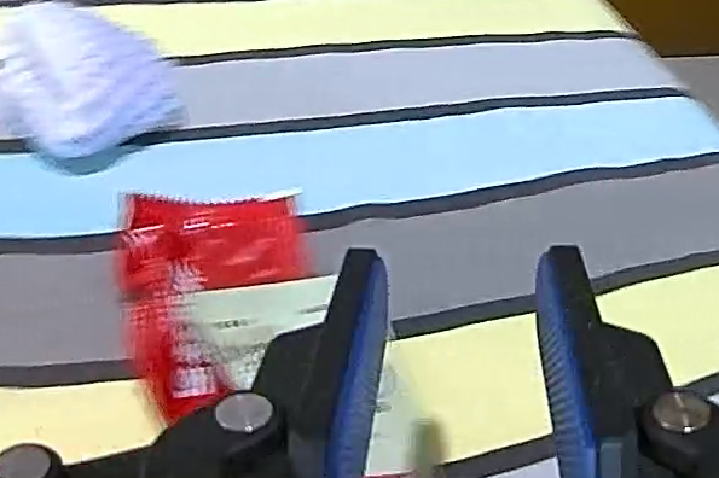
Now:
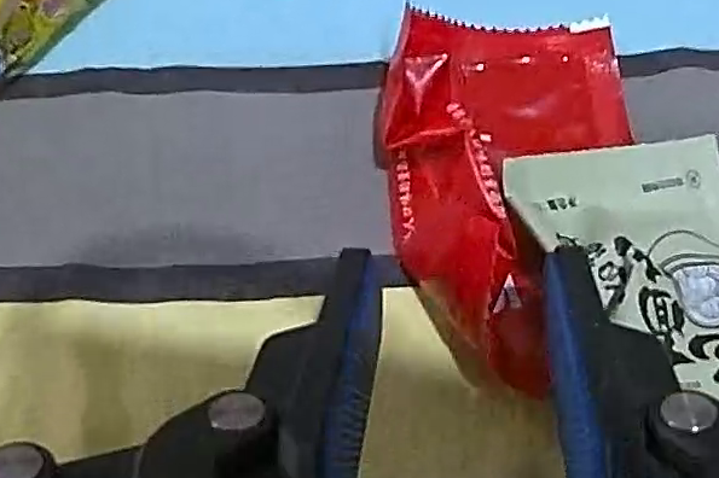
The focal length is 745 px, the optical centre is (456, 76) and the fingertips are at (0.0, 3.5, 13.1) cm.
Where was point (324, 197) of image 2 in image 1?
[88, 322]
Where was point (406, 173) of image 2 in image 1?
[135, 306]
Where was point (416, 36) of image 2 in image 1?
[140, 213]
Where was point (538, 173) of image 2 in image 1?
[221, 303]
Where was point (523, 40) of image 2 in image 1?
[224, 210]
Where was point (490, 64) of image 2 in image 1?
[196, 229]
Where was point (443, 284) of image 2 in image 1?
[155, 379]
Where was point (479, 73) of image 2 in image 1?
[187, 235]
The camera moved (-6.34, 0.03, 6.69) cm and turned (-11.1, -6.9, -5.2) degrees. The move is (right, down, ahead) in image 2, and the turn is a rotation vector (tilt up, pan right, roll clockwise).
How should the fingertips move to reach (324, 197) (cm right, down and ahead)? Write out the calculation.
Match in image 1: (88, 322)
Lens distortion: too large to triangulate
Depth by eye ≈ 14.8 cm
Right of the camera = (x - centre x) * depth / focal length = (324 - 456) * 14.8 / 745 = -2.6 cm
Down from the camera = (y - centre y) * depth / focal length = (197 - 76) * 14.8 / 745 = 2.4 cm
Offset = (right, down, depth) - fingertips = (-2.6, 2.4, 14.8) - (0.0, 3.5, 13.1) = (-2.6, -1.1, 1.7) cm
Between the fingers? no
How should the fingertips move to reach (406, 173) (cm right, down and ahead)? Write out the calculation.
Match in image 1: (135, 306)
Lens distortion: too large to triangulate
Depth by eye ≈ 14.7 cm
Right of the camera = (x - centre x) * depth / focal length = (406 - 456) * 14.7 / 745 = -1.0 cm
Down from the camera = (y - centre y) * depth / focal length = (173 - 76) * 14.7 / 745 = 1.9 cm
Offset = (right, down, depth) - fingertips = (-1.0, 1.9, 14.7) - (0.0, 3.5, 13.1) = (-1.0, -1.6, 1.6) cm
Between the fingers? no
